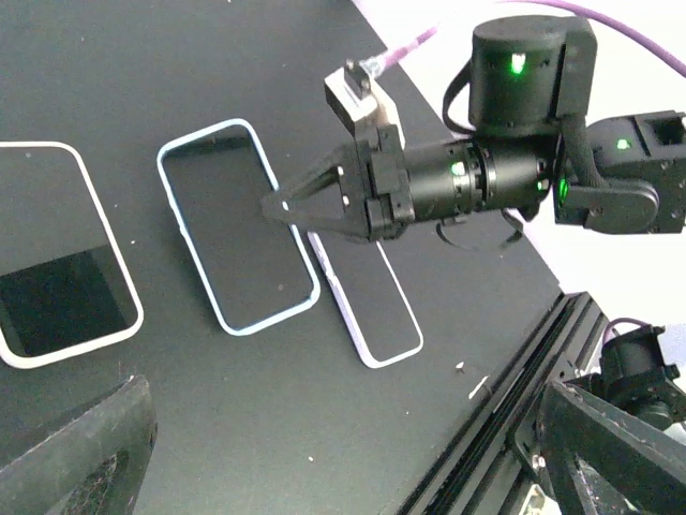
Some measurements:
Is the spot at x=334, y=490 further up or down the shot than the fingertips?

down

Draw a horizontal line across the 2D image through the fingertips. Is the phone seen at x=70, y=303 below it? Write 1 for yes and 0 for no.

0

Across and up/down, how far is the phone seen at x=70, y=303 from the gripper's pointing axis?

left: 16.9 centimetres, down: 6.1 centimetres

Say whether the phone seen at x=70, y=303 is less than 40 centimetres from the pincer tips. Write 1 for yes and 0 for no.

1

